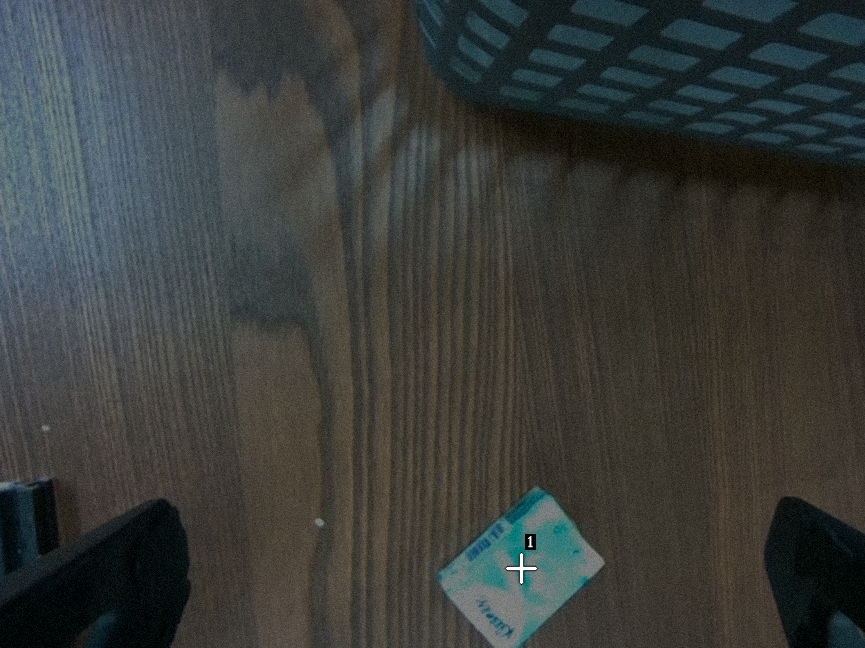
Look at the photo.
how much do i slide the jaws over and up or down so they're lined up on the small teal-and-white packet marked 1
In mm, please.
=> 24 millimeters to the right; 177 millimeters down.
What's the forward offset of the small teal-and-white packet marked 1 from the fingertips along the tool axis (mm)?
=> 149 millimeters.
